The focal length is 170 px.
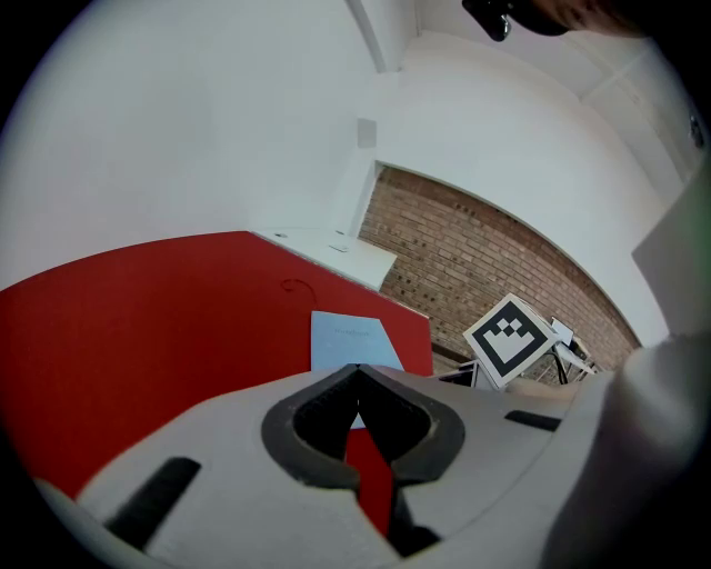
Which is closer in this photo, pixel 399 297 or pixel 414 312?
pixel 414 312

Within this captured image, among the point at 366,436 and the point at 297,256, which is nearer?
the point at 366,436

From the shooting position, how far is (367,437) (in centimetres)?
15.6

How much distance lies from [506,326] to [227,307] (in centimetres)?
39.4

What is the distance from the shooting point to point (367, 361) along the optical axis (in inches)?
10.05

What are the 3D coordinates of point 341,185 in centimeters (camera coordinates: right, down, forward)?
(-11.7, -76.6, 119.1)

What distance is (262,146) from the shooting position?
19.80 inches

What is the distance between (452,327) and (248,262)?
1.708m

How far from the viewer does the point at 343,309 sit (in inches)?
15.05

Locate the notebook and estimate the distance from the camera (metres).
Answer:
(350, 337), 0.295 metres

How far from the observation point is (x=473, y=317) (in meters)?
1.386

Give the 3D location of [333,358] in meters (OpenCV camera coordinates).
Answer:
(-0.035, 0.115, 0.241)

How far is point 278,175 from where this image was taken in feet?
2.143

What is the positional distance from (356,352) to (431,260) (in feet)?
4.437

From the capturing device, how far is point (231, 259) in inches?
15.62

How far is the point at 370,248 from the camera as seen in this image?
1168 mm

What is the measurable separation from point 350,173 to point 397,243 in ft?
2.353

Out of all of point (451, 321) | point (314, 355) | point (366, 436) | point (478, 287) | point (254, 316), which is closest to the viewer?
point (366, 436)
